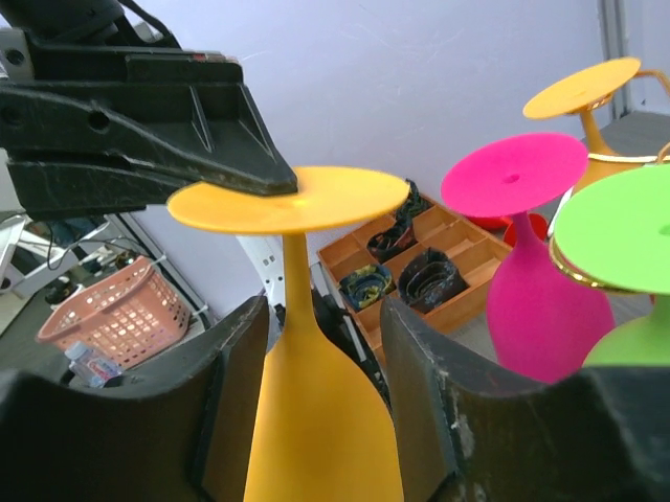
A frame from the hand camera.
What depth would a depth sensor at the camera report for the spot at (x=587, y=138)?
Options: 30.5 cm | 45.7 cm
30.5 cm
The pink basket located at (x=106, y=315) farther than the spot at (x=185, y=387) by?
Options: 41.1 cm | 79.2 cm
79.2 cm
Which has the lower depth value, the spot at (x=116, y=94) or the spot at (x=434, y=243)?
Options: the spot at (x=434, y=243) | the spot at (x=116, y=94)
the spot at (x=116, y=94)
How far does the camera sit from the spot at (x=597, y=202)?
Options: 52.5 cm | 16.8 cm | 29.7 cm
16.8 cm
